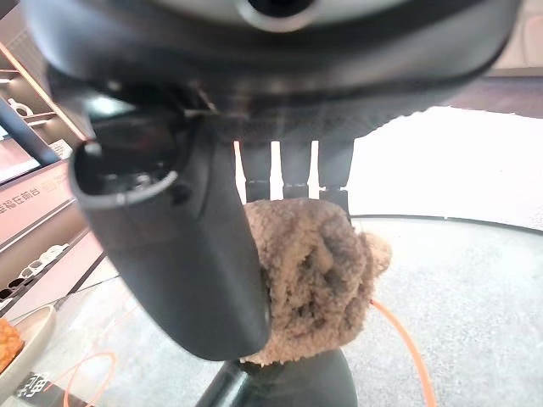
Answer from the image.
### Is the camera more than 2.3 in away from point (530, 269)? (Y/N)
Y

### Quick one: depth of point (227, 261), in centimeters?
6.4 cm

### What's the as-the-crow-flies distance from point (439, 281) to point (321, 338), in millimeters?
76 mm

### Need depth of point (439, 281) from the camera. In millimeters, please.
127 mm

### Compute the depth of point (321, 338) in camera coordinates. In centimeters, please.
9.2 cm

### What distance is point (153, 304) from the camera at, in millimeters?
66 mm

